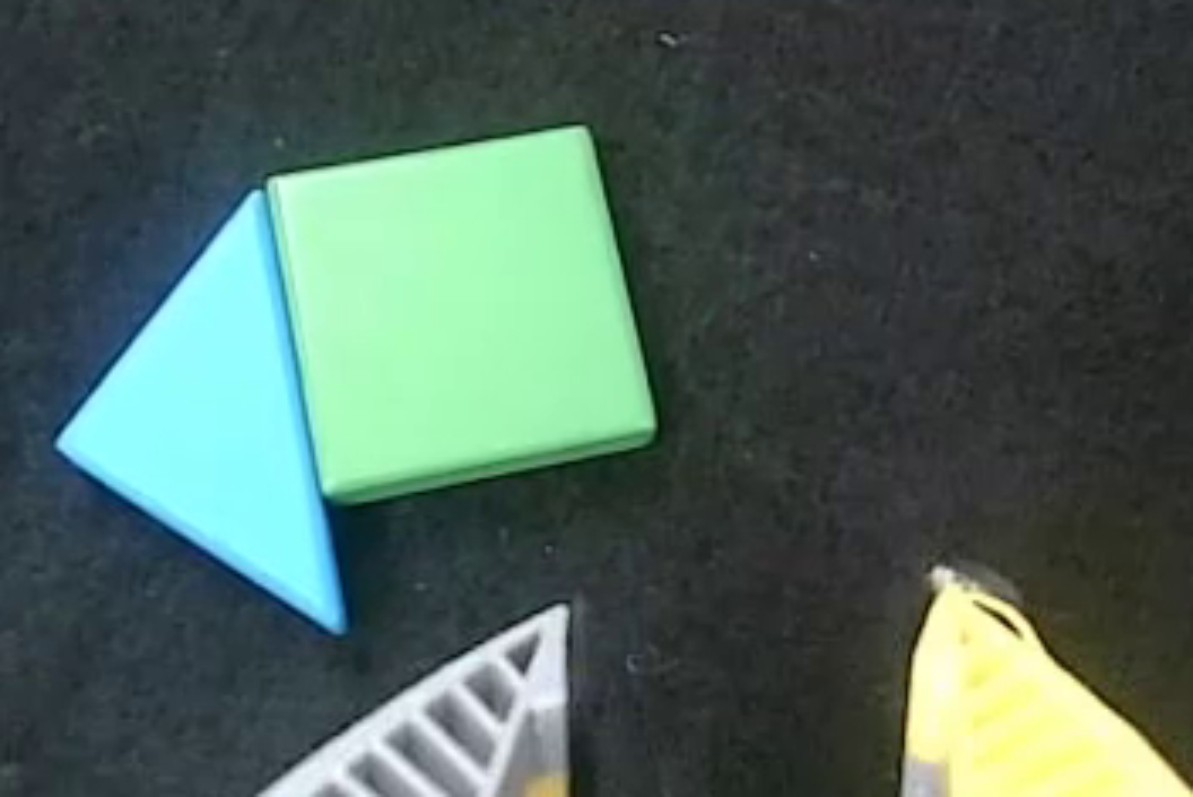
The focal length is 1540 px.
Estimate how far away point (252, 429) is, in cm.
15.6
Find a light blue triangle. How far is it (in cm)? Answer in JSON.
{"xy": [211, 442], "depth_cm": 15.6}
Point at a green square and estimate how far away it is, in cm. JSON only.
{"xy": [459, 313], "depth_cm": 16.1}
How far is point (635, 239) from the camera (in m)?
0.17
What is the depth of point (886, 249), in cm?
17.7
